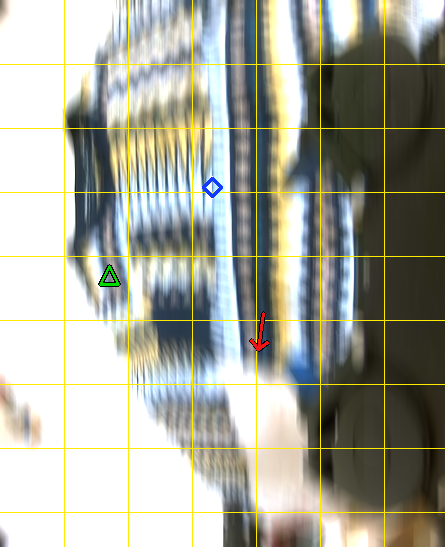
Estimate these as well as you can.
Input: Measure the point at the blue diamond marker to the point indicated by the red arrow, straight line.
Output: 15.2 centimeters
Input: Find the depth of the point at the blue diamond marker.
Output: 20.3 centimeters
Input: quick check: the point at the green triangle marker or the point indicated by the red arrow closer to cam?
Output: the point indicated by the red arrow
